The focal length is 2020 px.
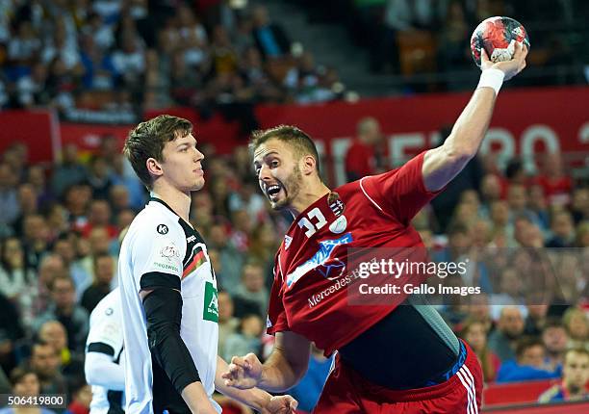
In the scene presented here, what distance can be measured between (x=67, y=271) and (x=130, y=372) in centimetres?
1062

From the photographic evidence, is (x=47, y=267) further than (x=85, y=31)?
No

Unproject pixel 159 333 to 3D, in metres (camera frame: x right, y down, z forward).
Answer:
(-0.56, 0.53, 8.40)

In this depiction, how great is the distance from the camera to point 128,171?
942 inches

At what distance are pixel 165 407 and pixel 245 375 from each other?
64 centimetres

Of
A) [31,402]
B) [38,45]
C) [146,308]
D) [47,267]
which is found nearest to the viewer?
[146,308]

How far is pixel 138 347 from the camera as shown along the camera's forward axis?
8883 mm

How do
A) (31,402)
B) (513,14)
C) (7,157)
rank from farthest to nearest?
(513,14)
(7,157)
(31,402)

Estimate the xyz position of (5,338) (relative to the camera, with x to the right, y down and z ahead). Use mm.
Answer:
(-2591, 1177, 18094)

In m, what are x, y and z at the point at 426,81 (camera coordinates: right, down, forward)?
(1.92, -1.83, 29.37)

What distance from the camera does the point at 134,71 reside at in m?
27.8

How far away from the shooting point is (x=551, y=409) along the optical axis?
14.5 m

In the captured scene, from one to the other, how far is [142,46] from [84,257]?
9.11 metres

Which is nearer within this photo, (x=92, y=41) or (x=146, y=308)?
(x=146, y=308)

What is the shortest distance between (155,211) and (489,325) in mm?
9883

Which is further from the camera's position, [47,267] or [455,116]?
[455,116]

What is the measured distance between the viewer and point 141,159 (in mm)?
9297

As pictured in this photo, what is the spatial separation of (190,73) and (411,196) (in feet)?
64.9

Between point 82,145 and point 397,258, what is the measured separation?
15831 mm

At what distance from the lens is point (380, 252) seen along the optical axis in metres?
9.15

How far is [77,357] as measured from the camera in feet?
56.5

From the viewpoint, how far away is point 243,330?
59.5 feet

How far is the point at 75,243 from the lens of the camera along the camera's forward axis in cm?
2031
